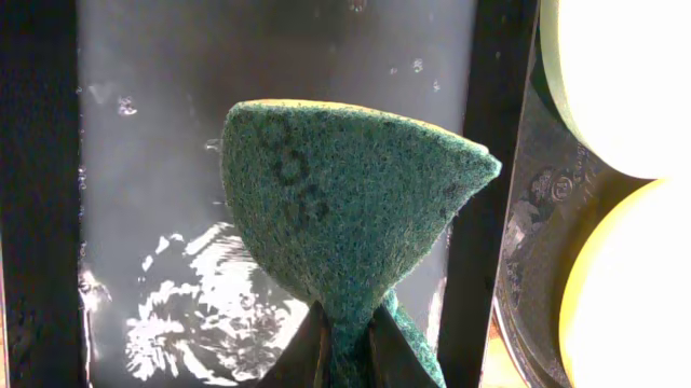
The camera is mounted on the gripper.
Query: camera to the point at (329, 185) distance pls
Give it in millimetres. Roughly is fine. Format: JSON
Result: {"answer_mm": 79}
Query: Of the point at (438, 215) and the point at (555, 324), which one is farther from the camera? Format: JSON
Result: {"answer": "point at (555, 324)"}
Query: How far away does the point at (286, 134) sit from the point where this was shot in millimetres? Roughly is fine. Format: JSON
Result: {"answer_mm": 81}
Query: Measure how far the point at (636, 355) and the green sponge near (346, 205) are from each other. Give it in millimetres. Roughly is fine. Format: JSON
Result: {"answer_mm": 257}
